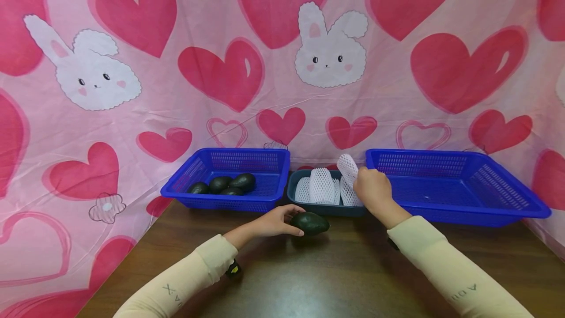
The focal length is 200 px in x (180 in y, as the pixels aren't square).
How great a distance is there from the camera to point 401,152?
660 millimetres

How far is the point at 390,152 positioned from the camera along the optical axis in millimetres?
663

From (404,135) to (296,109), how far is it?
34.8 centimetres

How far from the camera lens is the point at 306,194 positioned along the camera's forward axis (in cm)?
60.1

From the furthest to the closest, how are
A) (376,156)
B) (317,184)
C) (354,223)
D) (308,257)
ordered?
(376,156) → (317,184) → (354,223) → (308,257)

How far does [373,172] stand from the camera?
17.93 inches

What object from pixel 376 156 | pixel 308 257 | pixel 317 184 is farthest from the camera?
pixel 376 156

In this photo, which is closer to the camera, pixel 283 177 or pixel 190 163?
pixel 283 177

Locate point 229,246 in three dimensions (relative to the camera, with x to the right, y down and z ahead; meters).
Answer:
(-0.104, 0.189, 0.393)

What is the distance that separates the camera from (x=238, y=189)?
2.120ft

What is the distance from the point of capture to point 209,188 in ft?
2.10

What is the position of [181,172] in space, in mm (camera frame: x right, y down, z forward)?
(-321, 51, 644)

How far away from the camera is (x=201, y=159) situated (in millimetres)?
744

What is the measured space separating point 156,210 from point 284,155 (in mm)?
468

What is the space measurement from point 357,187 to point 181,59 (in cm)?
56.5

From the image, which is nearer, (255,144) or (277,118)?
(277,118)

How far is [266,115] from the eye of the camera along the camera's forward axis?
647mm

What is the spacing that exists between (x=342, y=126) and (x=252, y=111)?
11.27 inches

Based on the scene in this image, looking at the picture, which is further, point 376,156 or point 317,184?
point 376,156

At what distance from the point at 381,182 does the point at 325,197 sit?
0.18 metres

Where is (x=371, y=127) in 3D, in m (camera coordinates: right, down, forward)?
(0.271, -0.106, 0.632)

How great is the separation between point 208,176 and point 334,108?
52.0cm

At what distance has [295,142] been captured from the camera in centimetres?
70.1
